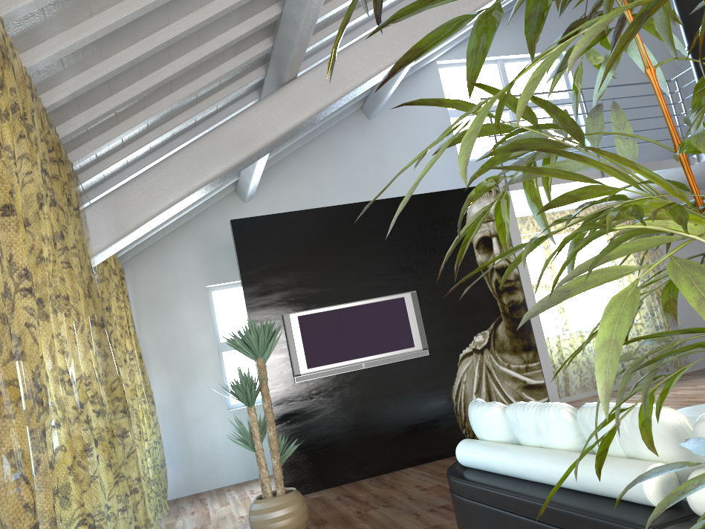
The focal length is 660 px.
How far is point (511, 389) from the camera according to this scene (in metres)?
6.59

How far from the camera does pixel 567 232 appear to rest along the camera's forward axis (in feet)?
47.6

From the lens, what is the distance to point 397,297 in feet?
21.1

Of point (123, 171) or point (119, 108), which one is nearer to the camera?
point (119, 108)

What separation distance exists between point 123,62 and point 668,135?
8.64 metres

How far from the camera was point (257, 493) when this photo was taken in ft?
21.2

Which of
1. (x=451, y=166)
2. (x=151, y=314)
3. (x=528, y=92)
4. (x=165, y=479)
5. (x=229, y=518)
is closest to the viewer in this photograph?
(x=528, y=92)

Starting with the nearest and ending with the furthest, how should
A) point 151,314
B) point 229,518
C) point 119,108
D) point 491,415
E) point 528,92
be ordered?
point 528,92
point 491,415
point 119,108
point 229,518
point 151,314

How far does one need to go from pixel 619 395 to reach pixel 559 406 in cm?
168

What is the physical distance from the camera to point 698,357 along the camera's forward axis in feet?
30.1

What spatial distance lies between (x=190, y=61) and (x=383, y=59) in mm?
1682

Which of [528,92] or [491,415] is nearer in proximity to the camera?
[528,92]

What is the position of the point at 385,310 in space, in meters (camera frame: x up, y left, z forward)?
(-0.44, -0.32, 6.37)

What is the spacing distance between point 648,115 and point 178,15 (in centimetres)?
820

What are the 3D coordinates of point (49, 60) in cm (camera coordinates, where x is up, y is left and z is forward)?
(93, 139, 301)

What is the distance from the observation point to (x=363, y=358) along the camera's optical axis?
6.23 m

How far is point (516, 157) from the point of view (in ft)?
3.23

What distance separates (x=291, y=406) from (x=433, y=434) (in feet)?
4.60

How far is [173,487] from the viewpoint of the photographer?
7.21m

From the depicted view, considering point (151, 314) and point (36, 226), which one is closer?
point (151, 314)

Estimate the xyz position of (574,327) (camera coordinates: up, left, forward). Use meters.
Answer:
(-1.30, -4.61, 13.68)

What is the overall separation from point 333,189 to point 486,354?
2977 mm

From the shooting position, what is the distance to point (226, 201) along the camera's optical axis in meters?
7.95
